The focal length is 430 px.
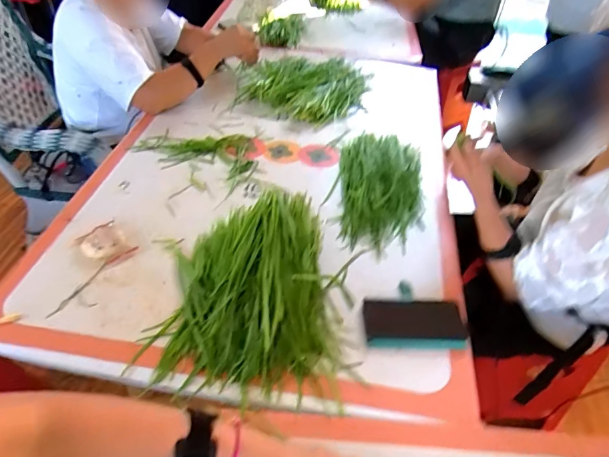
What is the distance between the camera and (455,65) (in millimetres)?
2137

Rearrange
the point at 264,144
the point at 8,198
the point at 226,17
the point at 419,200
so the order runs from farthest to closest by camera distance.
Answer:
the point at 8,198, the point at 226,17, the point at 264,144, the point at 419,200

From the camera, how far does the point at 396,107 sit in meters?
1.317

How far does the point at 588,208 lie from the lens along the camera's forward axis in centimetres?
69.7

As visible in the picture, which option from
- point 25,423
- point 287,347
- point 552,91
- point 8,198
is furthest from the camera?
point 8,198

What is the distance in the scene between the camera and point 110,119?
1.312m

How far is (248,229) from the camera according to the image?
74.3 centimetres

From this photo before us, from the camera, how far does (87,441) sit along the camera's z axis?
0.334 m

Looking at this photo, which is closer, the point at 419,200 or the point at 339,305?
the point at 339,305

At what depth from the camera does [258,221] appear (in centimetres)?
74.6

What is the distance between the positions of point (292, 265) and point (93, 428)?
38.5cm

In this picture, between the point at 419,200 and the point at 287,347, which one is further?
the point at 419,200

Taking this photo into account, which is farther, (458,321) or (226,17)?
(226,17)

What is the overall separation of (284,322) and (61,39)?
3.582ft

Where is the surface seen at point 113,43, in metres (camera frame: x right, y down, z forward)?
(-0.518, -0.503, 1.159)

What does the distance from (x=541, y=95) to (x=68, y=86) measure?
1.595 meters

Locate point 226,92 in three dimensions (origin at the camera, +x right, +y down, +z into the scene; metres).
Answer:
(-0.231, -0.401, 1.258)

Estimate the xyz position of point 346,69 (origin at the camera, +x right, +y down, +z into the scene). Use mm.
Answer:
(137, -513, 1379)

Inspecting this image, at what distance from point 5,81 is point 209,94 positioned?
33.59 inches

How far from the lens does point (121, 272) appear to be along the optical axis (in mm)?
780

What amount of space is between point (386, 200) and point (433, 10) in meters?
1.340

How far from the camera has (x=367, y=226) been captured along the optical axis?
2.884 ft

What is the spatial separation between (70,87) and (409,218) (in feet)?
3.565
